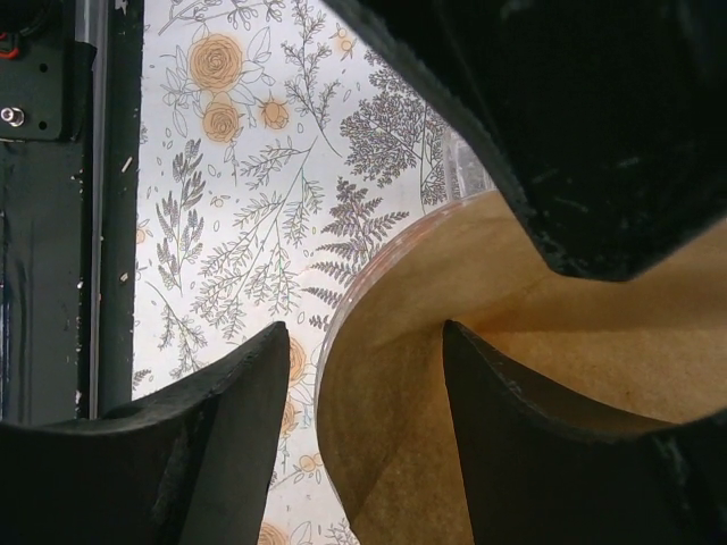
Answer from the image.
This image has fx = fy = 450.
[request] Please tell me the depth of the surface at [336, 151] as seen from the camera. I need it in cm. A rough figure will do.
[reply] 31 centimetres.
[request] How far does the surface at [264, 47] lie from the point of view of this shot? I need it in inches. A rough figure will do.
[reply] 12 inches.
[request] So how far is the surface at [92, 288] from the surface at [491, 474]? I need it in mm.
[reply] 345 millimetres.
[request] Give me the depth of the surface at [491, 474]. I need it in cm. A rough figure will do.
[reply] 9 centimetres.
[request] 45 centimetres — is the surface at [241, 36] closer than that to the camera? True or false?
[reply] True.
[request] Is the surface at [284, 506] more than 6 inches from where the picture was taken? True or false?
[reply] True.
